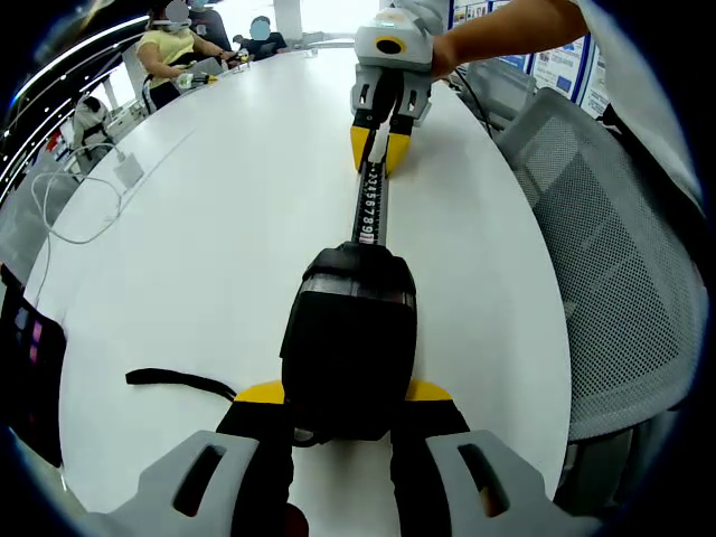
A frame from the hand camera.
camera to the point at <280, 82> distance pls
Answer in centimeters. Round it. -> 51 centimeters
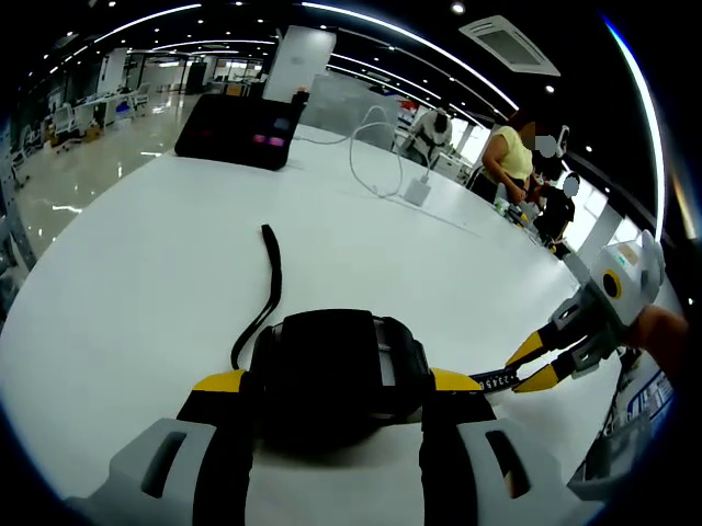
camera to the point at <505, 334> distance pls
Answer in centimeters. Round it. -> 26 centimeters
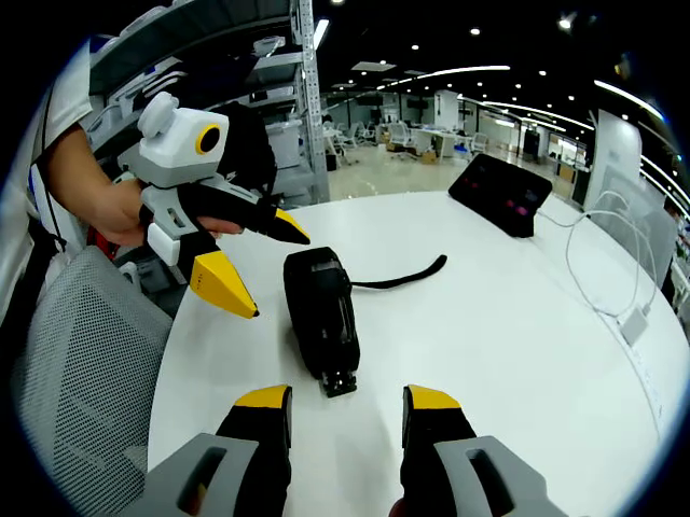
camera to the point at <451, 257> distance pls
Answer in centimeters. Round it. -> 30 centimeters
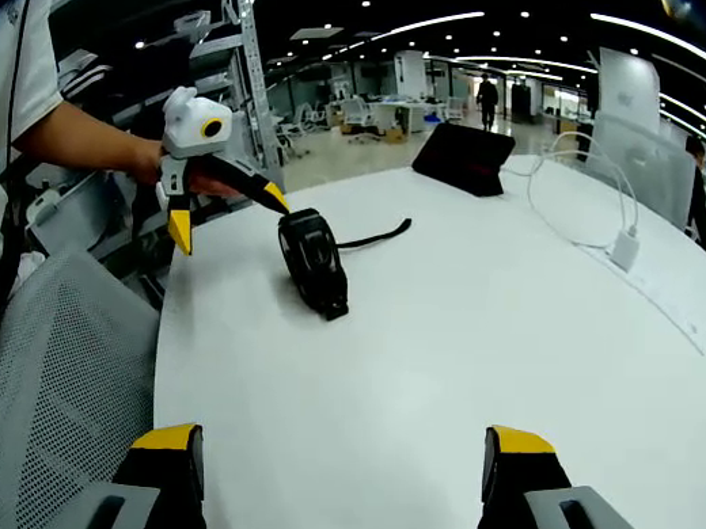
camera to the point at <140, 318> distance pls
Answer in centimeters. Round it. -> 27 centimeters
